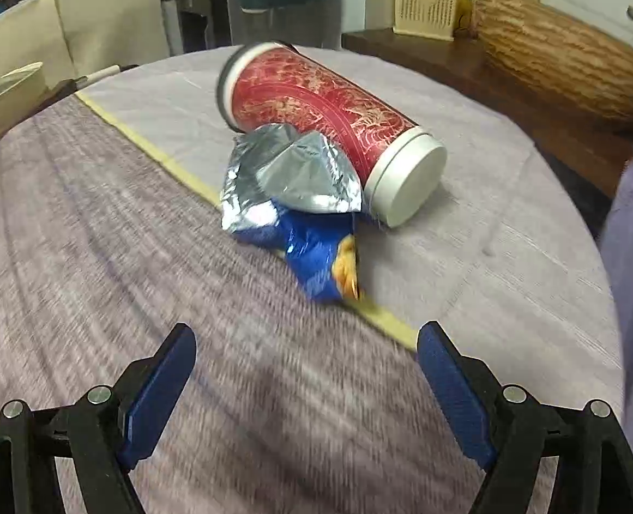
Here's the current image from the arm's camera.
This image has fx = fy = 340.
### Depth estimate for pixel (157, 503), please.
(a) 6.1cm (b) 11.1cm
b

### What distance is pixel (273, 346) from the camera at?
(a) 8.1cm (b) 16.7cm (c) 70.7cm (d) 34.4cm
b

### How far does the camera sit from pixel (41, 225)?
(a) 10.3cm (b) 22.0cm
b

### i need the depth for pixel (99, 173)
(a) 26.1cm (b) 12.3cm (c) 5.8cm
a

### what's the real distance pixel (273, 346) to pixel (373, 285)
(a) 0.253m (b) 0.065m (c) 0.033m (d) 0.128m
b

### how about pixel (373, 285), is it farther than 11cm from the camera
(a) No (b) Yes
b

